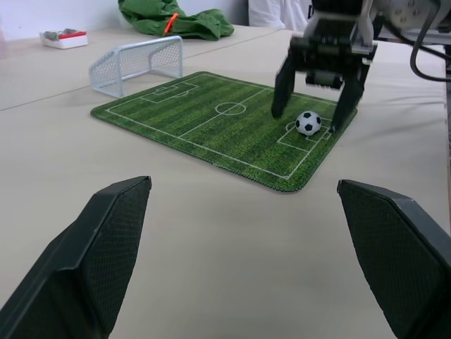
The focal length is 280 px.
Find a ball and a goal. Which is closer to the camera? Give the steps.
Ball: at (309, 120), depth ≈ 24.8 cm
Goal: at (157, 56), depth ≈ 39.8 cm
Compare the depths: 24.8 < 39.8
Closer to the camera: ball
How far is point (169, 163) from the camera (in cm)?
21.3
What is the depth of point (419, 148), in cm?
23.8
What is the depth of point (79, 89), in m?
0.345
